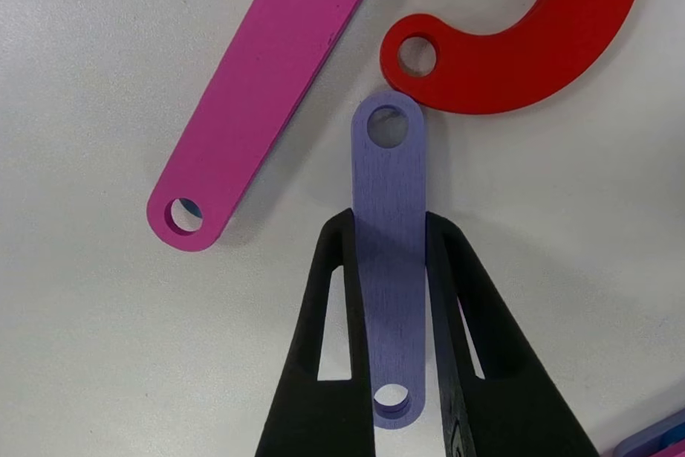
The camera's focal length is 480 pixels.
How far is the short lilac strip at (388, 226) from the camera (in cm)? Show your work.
Real size ≈ 9.0 cm
Endpoints: (388, 89), (390, 429)
Size in pixels = sqrt((390 - 388)^2 + (429 - 89)^2) = 340 px
Distance = focal length * real size / size in pixels = 480 * 9.0 / 340 = 12.7 cm
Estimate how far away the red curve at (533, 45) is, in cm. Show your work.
Real size ≈ 5.4 cm
Endpoints: (387, 80), (621, 25)
Size in pixels = sqrt((621 - 387)^2 + (80 - 25)^2) = 240 px
Distance = focal length * real size / size in pixels = 480 * 5.4 / 240 = 10.8 cm
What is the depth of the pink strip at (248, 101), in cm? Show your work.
Real size ≈ 2.0 cm
Endpoints: (211, 79), (286, 124)
Size in pixels = sqrt((286 - 211)^2 + (124 - 79)^2) = 87 px
Distance = focal length * real size / size in pixels = 480 * 2.0 / 87 = 11.0 cm
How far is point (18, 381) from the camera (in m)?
0.151
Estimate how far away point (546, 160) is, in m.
0.125
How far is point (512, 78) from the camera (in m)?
0.113
